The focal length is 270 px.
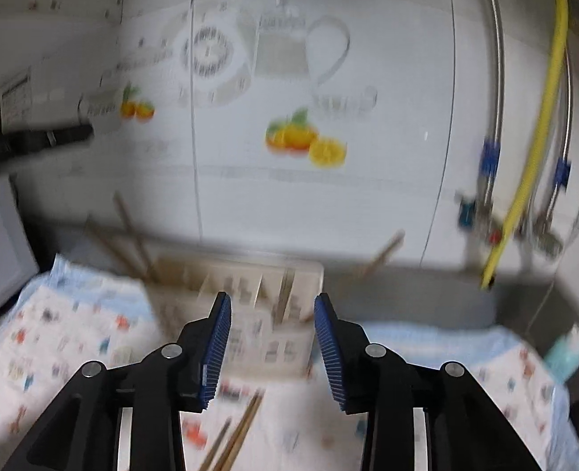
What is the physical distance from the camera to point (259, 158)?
0.335 m

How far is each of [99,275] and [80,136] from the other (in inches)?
15.09

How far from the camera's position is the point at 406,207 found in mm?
336

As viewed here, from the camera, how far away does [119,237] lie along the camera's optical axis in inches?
15.67

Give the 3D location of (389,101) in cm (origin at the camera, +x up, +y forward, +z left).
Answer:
(15.6, 27.8, -12.0)

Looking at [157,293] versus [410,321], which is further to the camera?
[410,321]

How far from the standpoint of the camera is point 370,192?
33.5cm

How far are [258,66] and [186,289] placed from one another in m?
0.289

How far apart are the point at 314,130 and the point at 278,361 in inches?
10.86

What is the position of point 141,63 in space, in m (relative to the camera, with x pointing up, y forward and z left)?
(0.241, 0.285, 0.202)

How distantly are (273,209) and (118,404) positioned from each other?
1.045ft

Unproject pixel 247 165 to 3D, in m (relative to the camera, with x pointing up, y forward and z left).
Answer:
(0.090, 0.341, 0.053)

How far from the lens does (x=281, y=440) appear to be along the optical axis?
0.799ft

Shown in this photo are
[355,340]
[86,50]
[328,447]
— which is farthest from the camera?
[86,50]

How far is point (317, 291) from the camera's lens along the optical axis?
29.6 centimetres

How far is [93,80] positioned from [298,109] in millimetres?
333

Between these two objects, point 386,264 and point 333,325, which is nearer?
point 333,325

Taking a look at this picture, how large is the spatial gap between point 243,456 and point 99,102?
52.2cm

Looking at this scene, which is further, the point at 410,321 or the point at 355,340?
the point at 410,321

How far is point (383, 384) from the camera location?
0.217 feet

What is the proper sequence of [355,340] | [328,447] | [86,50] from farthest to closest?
[86,50] → [328,447] → [355,340]

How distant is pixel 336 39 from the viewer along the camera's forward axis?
252mm

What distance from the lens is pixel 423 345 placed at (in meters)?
0.366
